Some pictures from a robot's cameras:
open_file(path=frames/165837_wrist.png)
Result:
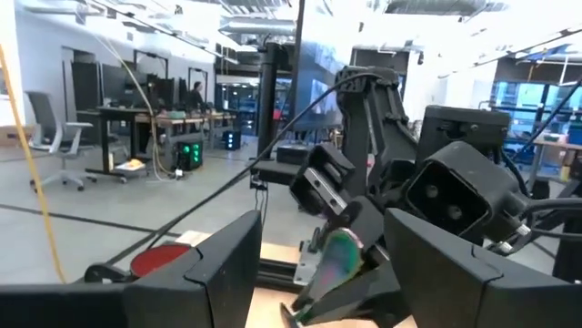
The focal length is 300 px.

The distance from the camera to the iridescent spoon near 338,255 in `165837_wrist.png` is 0.17 meters.
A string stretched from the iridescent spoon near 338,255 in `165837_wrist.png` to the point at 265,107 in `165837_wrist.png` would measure 0.88 meters.
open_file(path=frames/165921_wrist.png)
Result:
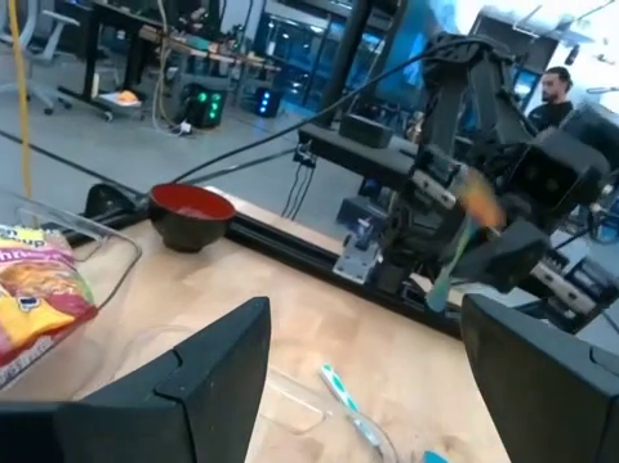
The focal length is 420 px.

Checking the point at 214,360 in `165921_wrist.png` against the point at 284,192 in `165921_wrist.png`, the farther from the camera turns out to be the point at 284,192 in `165921_wrist.png`.
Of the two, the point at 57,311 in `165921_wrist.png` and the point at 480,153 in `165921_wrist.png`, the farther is the point at 480,153 in `165921_wrist.png`.
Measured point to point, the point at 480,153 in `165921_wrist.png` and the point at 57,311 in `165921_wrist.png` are 0.40 meters apart.
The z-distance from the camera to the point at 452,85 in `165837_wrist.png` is 5.18 meters.
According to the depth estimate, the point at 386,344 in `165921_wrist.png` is 0.53 meters from the camera.
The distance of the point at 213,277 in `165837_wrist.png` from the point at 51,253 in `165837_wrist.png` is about 2.76 meters.
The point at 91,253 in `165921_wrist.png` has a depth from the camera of 0.37 meters.
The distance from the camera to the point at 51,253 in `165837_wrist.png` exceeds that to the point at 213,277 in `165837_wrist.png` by 2.05 meters.
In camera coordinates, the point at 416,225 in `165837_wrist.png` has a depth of 0.09 meters.
